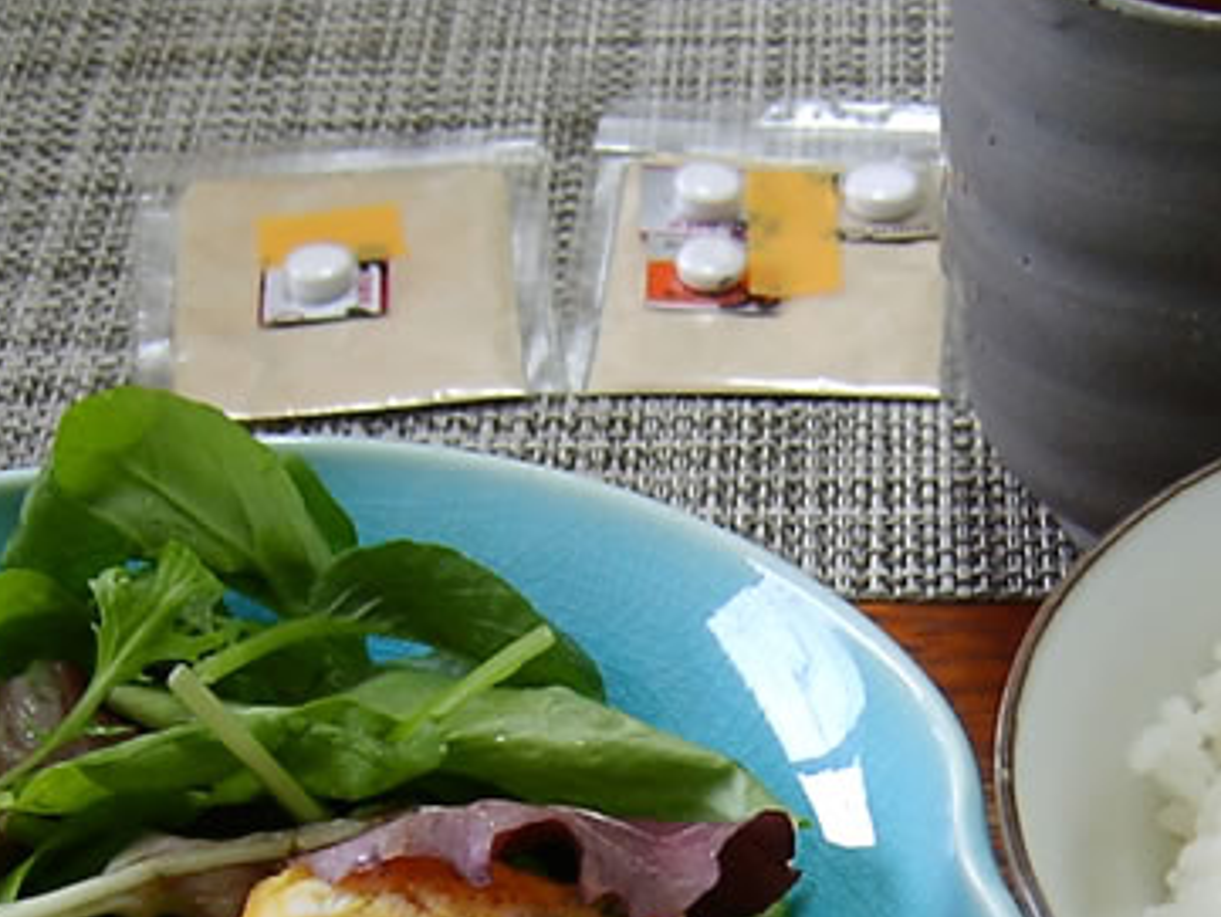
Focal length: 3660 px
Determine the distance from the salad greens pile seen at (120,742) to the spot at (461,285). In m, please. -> Just about 0.132 meters.
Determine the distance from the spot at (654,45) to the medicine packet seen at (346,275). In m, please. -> Just about 0.080 meters.
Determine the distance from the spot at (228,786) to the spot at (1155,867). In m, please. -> Just about 0.098 meters.
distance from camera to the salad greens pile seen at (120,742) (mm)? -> Estimated at 388 millimeters.
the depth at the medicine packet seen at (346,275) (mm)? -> The medicine packet seen at (346,275) sits about 497 millimeters away.
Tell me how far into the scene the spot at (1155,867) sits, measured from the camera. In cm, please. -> About 35.9 centimeters from the camera.
